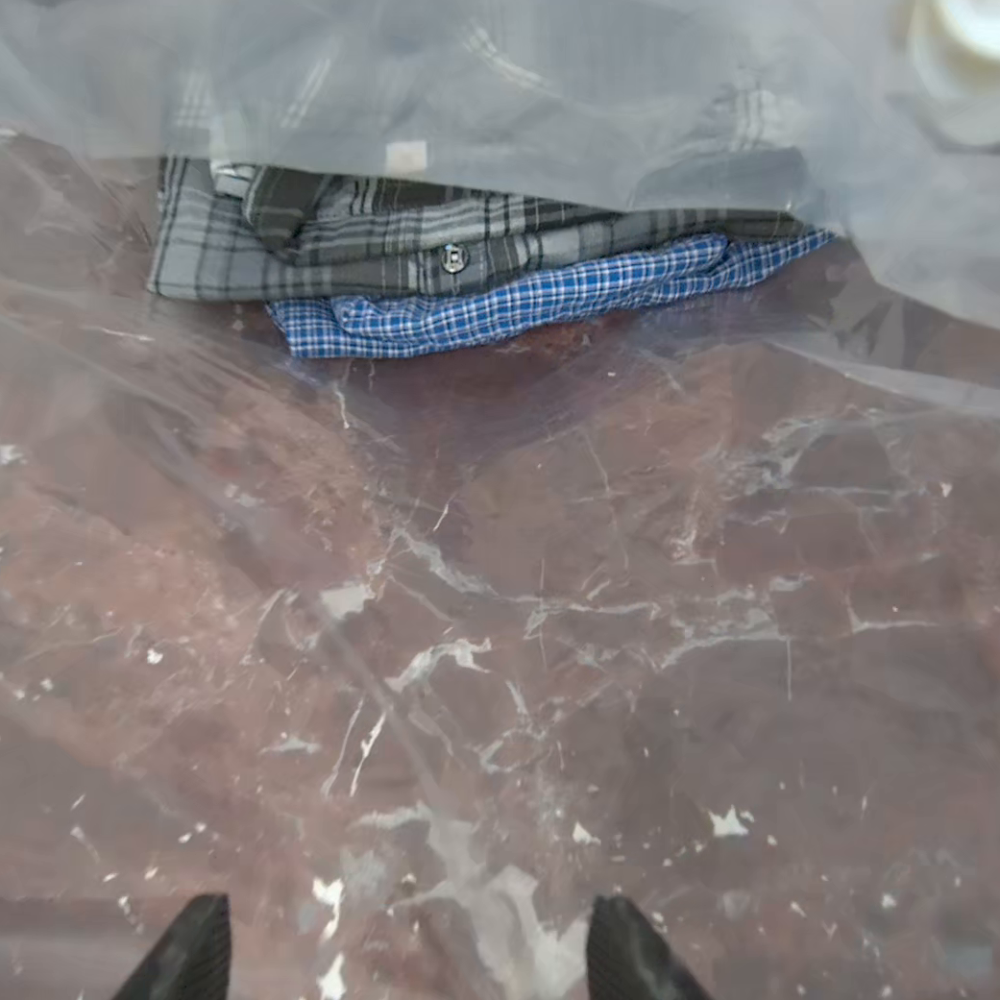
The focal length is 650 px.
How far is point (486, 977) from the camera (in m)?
0.209
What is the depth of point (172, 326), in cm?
33.5
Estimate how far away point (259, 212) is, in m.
0.322
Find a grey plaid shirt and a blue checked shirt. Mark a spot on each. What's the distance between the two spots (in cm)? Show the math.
Grey plaid shirt: at (318, 235), depth ~ 31.4 cm
Blue checked shirt: at (350, 324), depth ~ 30.4 cm
Gap in the image plane ~ 4.6 cm
Depth gap = 31.4 - 30.4 = 1.0 cm
Distance = sqrt(gap in the image plane**2 + depth gap**2) = sqrt(4.6**2 + 1.0**2) = 4.7 cm
